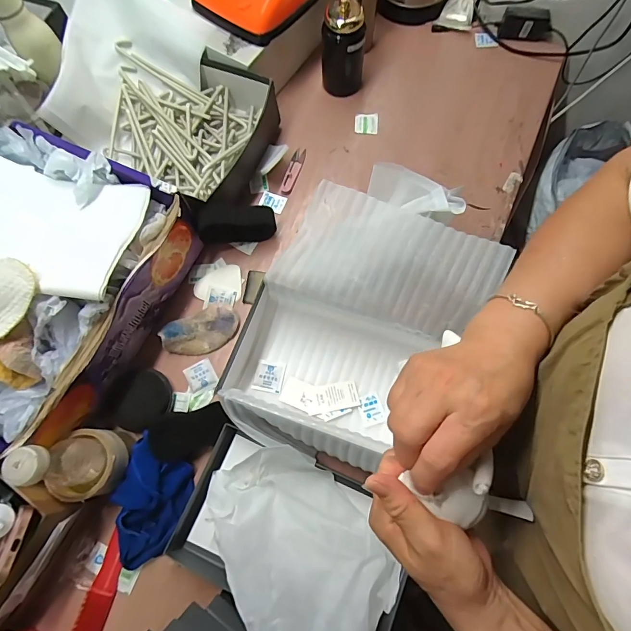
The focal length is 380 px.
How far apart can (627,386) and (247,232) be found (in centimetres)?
53.3

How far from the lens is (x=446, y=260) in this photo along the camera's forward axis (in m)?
0.486

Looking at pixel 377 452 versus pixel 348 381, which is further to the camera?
pixel 348 381

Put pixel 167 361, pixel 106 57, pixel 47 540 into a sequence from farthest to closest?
pixel 106 57 > pixel 167 361 > pixel 47 540

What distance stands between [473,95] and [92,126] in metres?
0.715

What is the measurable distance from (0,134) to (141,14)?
319 millimetres

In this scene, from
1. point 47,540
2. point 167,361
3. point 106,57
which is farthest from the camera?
point 106,57

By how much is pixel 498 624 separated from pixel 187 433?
44.2 cm

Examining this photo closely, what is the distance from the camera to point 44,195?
0.529 metres

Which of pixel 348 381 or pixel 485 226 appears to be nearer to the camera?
pixel 348 381

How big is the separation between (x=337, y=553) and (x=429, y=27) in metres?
0.996

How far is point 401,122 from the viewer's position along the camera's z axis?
74.4cm

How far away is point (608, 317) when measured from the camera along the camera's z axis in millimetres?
227

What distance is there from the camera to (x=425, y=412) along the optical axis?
23.5cm

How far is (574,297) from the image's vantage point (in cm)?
29.3

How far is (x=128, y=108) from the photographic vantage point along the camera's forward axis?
26.84 inches

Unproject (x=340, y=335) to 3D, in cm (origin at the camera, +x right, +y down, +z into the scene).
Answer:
(4.0, 3.3, 61.2)

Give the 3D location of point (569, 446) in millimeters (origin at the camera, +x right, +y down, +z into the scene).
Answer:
(150, 78, 225)

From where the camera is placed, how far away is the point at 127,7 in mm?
652

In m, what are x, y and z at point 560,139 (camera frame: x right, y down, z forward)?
(0.559, -0.402, 0.868)

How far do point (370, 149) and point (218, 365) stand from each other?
0.485 metres

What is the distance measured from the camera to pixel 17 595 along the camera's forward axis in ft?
1.516

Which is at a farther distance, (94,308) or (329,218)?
(329,218)
